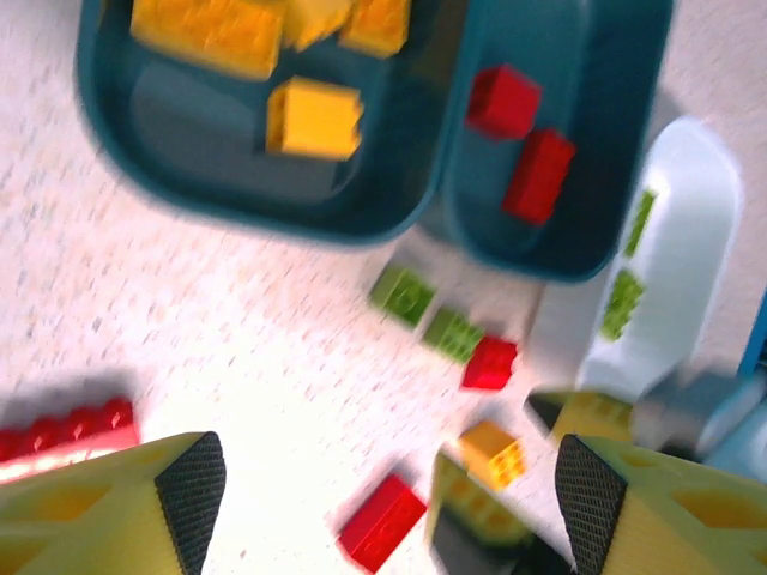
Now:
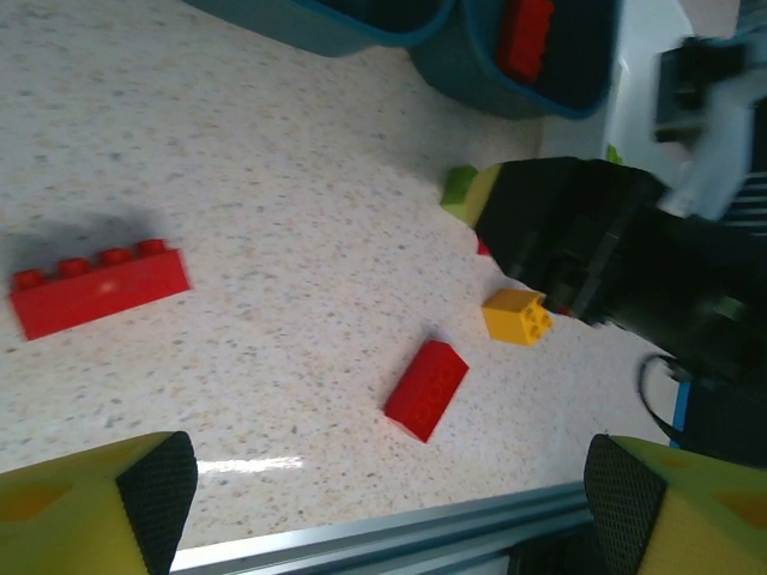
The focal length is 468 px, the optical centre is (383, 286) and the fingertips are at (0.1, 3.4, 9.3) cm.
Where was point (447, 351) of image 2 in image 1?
[409, 487]
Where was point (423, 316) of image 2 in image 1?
[391, 450]
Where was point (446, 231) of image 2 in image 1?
[426, 370]
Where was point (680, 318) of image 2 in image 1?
out of view
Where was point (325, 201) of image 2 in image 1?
[298, 351]
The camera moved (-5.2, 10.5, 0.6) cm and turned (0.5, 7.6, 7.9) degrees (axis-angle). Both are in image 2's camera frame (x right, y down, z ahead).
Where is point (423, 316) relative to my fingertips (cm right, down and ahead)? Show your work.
In image 1: (391, 450)
Lens distortion: small
With the camera's turn undone = (391, 450) rotated by (-0.5, -7.6, -7.9) degrees = (352, 457)
Shift in y = 457 - 316 = 141 px
Pixels from centre = 457 - 286 = 171 px
Depth = (focal length · move down - pixels from centre · move ahead) / shift = (468 · 10.5 - 171 · 0.6) / 141 = (4914 - 102.6) / 141 = 4811.4 / 141 = 34.1 cm
Right of the camera = (x - centre x) · depth / focal length = (423 - 383) · 34.1 / 468 = 2.9 cm
Down from the camera = (y - centre y) · depth / focal length = (316 - 286) · 34.1 / 468 = 2.2 cm
Offset = (right, down, depth) - fingertips = (2.9, 2.2, 34.1) - (0.1, 3.4, 9.3) = (2.8, -1.2, 24.8) cm
Would the fingertips close on that exact spot? no
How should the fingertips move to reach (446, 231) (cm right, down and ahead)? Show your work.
In image 1: (426, 370)
Lens distortion: small
With the camera's turn undone = (426, 370) rotated by (-0.5, -7.6, -7.9) degrees = (375, 371)
Shift in y = 371 - 231 = 140 px
Pixels from centre = 371 - 286 = 85 px
Depth = (focal length · move down - pixels from centre · move ahead) / shift = (468 · 10.5 - 85 · 0.6) / 140 = (4914 - 51) / 140 = 4863 / 140 = 34.7 cm
Right of the camera = (x - centre x) · depth / focal length = (446 - 383) · 34.7 / 468 = 4.7 cm
Down from the camera = (y - centre y) · depth / focal length = (231 - 286) · 34.7 / 468 = -4.1 cm
Offset = (right, down, depth) - fingertips = (4.7, -4.1, 34.7) - (0.1, 3.4, 9.3) = (4.6, -7.5, 25.4) cm
Would the fingertips close on that exact spot? no
